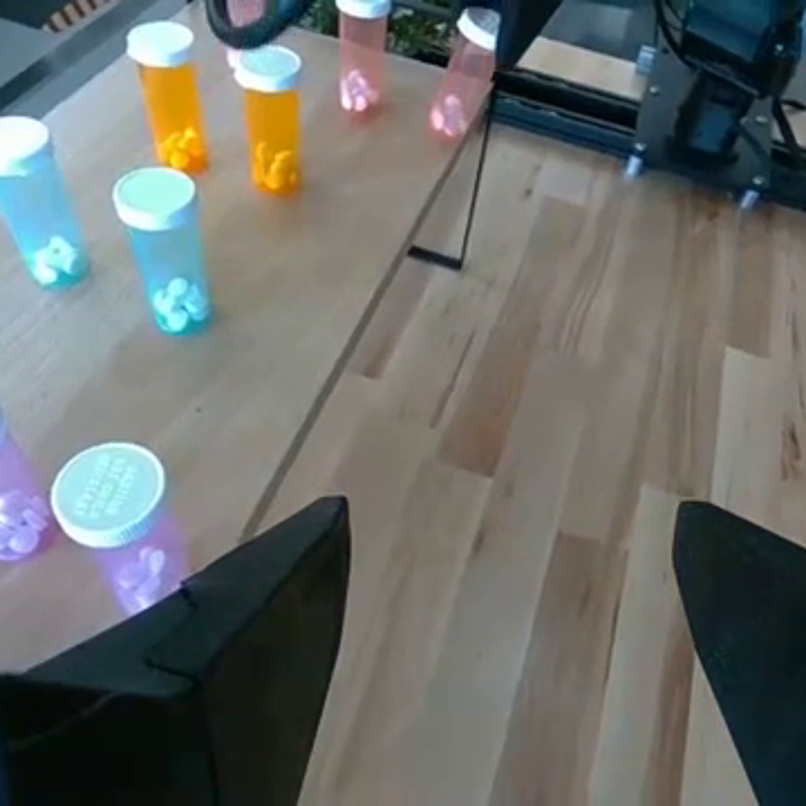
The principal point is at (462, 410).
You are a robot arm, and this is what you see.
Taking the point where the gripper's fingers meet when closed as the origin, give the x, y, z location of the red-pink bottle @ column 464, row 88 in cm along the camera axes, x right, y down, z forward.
(-0.8, -18.9, 27.4)
